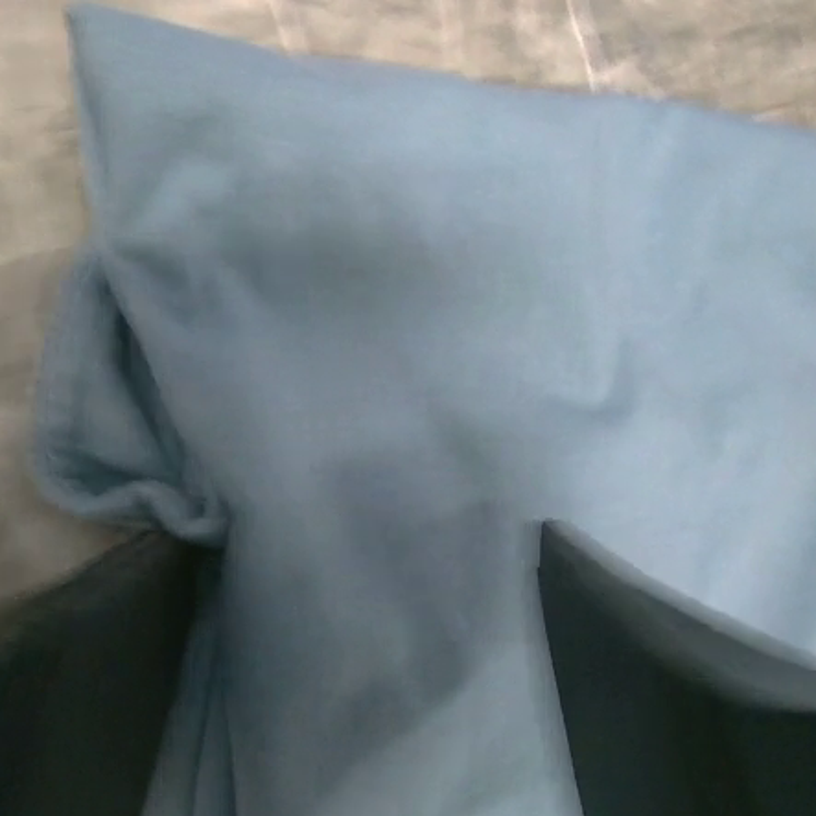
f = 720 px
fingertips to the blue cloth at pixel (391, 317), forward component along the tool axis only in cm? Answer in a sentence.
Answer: It's 4.5 centimeters.
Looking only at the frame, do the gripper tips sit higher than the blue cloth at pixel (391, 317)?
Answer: No.
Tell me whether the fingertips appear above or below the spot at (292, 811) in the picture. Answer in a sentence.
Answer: In the picture, the fingertips are above the spot at (292, 811).
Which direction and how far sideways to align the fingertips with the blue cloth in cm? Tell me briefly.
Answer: Just about 0.4 centimeters right.
